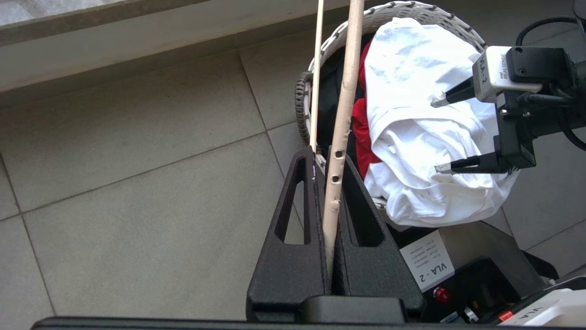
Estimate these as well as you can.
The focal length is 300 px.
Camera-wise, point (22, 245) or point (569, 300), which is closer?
Point (569, 300) sits closer.
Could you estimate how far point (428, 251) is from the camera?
That's 57.1 cm.
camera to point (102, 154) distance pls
That's 71.2 cm.
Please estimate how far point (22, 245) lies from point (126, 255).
Just about 21.7 cm.
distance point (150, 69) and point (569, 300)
The distance is about 97.2 cm.
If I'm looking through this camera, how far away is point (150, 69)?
Looks like 73.7 cm.
